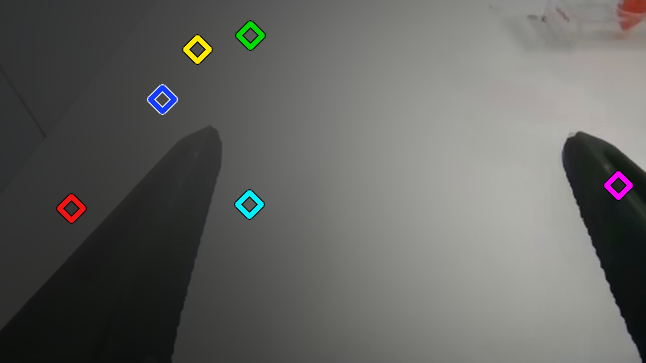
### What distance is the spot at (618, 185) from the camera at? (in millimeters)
88 mm.

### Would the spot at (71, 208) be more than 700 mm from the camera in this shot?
No.

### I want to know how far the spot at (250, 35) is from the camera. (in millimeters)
478 mm.

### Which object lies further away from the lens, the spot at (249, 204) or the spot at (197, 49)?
The spot at (197, 49).

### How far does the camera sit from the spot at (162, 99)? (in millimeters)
406 mm.

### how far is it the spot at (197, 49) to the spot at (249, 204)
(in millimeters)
231 mm.

